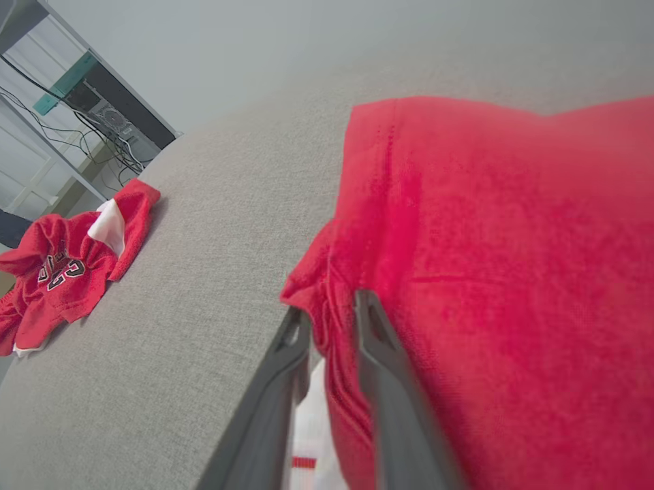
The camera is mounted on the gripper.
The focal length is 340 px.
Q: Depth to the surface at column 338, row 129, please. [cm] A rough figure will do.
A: 24
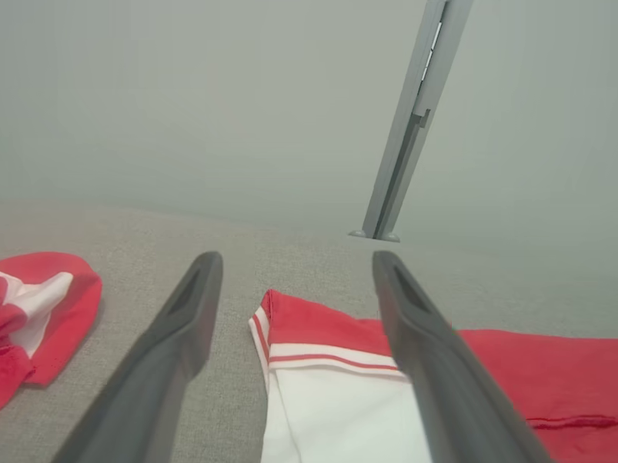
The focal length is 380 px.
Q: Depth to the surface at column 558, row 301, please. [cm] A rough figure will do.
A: 43
